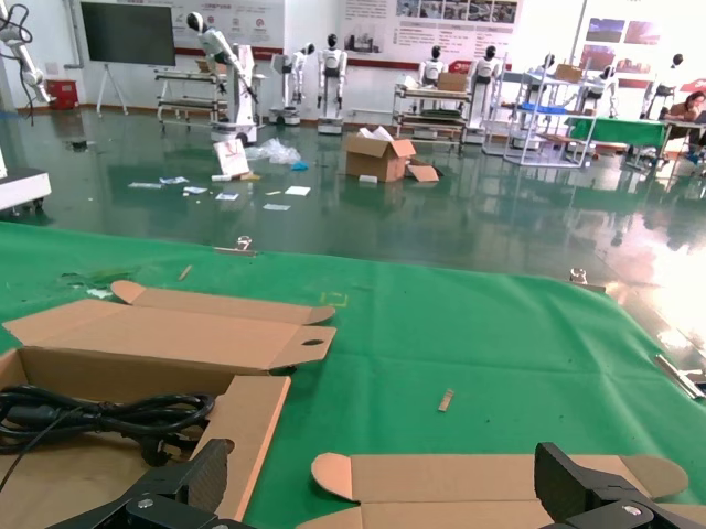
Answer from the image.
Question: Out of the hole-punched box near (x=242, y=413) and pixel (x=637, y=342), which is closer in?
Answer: hole-punched box near (x=242, y=413)

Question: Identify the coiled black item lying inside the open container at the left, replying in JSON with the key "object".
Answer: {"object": "cable"}

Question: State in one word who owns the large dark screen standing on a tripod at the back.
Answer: Unknown

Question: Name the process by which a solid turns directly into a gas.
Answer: Sublimation

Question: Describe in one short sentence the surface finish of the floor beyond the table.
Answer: The floor is smooth and glossy, with visible reflections.

